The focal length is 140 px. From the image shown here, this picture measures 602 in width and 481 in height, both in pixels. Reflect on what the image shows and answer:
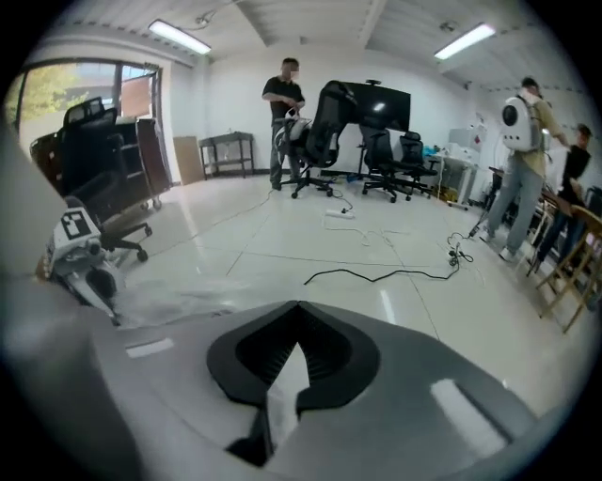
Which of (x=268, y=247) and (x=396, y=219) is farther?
(x=396, y=219)

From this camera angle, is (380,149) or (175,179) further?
(175,179)

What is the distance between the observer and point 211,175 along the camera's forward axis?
2839 millimetres

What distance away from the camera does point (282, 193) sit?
1.548 meters

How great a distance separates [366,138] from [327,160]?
2.727 feet

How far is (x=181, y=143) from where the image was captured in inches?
78.24

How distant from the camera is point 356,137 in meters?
2.275

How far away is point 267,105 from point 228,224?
266.7 cm

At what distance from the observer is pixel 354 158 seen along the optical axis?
2485mm

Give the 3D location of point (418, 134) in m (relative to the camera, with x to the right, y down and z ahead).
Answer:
(2.092, -1.816, 1.780)

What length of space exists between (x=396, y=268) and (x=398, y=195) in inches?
62.74

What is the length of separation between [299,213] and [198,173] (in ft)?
9.690

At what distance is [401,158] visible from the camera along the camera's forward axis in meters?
2.149

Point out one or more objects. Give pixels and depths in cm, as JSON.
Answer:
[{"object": "stretched bag", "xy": [179, 302], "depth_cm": 40.7}]

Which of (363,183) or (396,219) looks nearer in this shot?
(396,219)

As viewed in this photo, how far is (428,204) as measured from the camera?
1509 mm

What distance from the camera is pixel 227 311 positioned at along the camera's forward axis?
0.409m

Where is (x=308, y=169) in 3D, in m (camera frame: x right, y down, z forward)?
(0.087, -0.747, 1.508)
